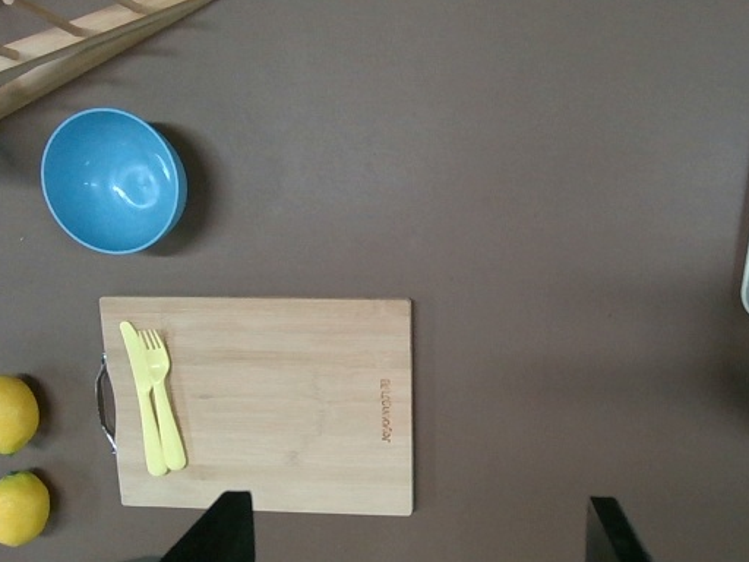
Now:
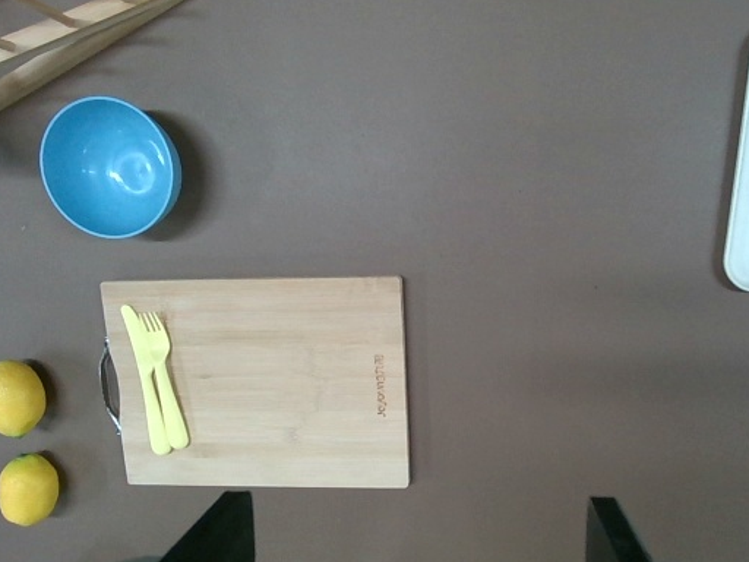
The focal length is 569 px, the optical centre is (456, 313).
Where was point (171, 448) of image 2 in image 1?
[168, 469]
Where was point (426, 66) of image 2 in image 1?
[442, 85]
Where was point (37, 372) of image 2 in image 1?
[31, 388]
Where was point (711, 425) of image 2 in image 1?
[724, 458]
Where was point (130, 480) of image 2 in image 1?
[124, 501]
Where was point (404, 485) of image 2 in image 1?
[407, 512]
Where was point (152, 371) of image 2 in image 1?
[151, 389]
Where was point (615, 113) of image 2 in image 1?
[634, 139]
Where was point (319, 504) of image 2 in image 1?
[319, 529]
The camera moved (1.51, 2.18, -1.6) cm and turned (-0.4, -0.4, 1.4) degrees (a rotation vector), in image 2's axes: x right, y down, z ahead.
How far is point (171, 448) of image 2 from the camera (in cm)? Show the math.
Same point in image 1: (168, 469)
Lens distortion: small
Without the rotation = (168, 469) rotated by (0.4, 0.4, -1.4) degrees = (177, 471)
Parallax in y = 471 - 448 = 23 px
Pixels from centre = 471 - 313 = 158 px
Depth = (focal length * move down - pixels from centre * move ahead) / parallax = (569 * 2.18 - 158 * (-1.6)) / 23 = (1240.42 - (-252.8)) / 23 = 1493.22 / 23 = 64.9 cm
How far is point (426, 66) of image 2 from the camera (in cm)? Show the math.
Same point in image 1: (442, 85)
Lens distortion: small
Without the rotation = (442, 85) rotated by (0.4, 0.4, -1.4) degrees = (440, 81)
Parallax in y = 81 - 66 = 15 px
Pixels from centre = 81 - 313 = -232 px
Depth = (focal length * move down - pixels from centre * move ahead) / parallax = (569 * 2.18 - (-232) * (-1.6)) / 15 = (1240.42 - 371.2) / 15 = 869.22 / 15 = 57.9 cm
